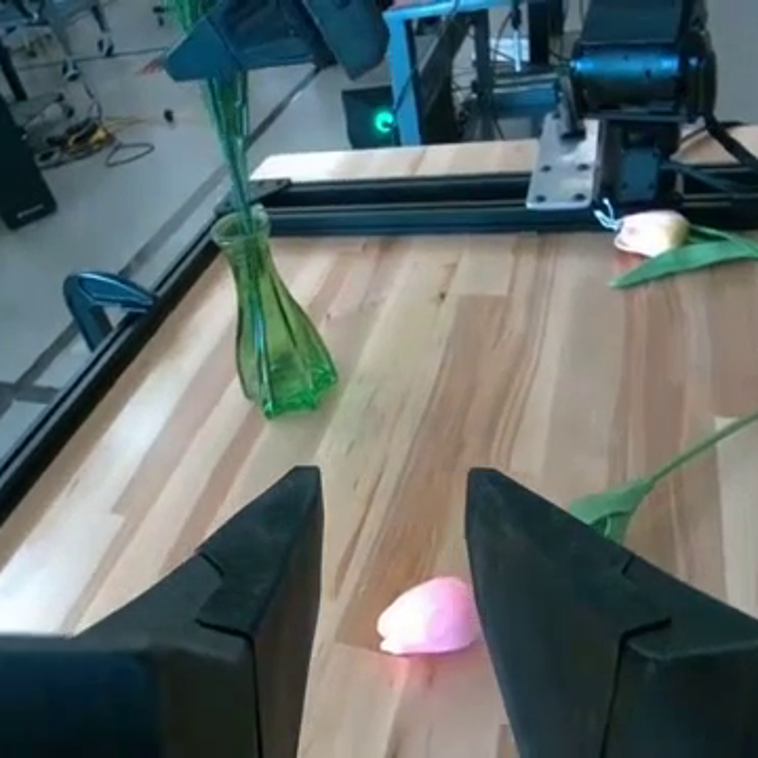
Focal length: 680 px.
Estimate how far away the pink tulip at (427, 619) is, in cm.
29.3
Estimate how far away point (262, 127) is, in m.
3.444
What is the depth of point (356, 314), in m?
0.536
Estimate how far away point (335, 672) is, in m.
0.320
